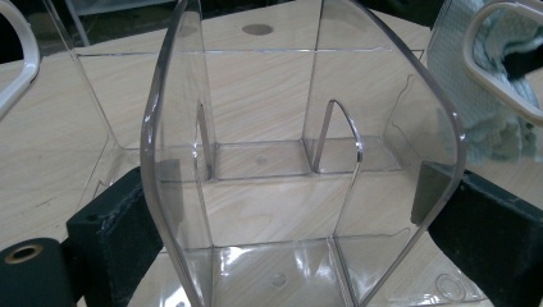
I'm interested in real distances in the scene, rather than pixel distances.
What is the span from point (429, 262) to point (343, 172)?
0.087 m

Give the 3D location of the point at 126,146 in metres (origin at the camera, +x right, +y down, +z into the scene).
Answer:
(-0.130, -0.006, 0.246)

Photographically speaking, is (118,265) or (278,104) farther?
(278,104)

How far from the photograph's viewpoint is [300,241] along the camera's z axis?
0.186 m

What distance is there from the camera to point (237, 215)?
19.9 centimetres

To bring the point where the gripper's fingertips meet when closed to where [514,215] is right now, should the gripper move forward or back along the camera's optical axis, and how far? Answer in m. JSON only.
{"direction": "back", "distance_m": 0.053}

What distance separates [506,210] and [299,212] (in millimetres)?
147

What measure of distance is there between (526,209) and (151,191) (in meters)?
0.084

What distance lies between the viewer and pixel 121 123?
269mm

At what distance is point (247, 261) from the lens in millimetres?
175

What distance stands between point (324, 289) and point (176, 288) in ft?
0.286

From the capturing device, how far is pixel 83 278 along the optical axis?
5.8cm

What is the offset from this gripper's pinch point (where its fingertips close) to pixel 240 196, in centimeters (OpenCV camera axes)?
(-3.4, 2.5, 9.7)

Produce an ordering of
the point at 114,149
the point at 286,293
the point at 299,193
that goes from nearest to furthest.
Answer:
the point at 286,293
the point at 299,193
the point at 114,149

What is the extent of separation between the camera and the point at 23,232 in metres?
0.185

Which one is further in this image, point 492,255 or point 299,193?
point 299,193

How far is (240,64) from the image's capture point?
0.358m

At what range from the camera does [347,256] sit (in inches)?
6.78

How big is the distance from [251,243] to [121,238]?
0.128 m

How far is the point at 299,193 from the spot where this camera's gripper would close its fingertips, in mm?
103

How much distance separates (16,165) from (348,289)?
27.3cm

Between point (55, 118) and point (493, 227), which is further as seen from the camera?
point (55, 118)

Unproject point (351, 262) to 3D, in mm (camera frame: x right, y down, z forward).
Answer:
(48, 66, 168)

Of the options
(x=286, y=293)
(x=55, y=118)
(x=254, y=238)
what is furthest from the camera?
(x=55, y=118)

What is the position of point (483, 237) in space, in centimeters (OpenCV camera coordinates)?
(5.1, 2.0, 6.7)

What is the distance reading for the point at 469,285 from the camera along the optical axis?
167mm

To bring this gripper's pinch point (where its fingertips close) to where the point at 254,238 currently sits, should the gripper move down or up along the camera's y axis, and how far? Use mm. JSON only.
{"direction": "down", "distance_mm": 49}
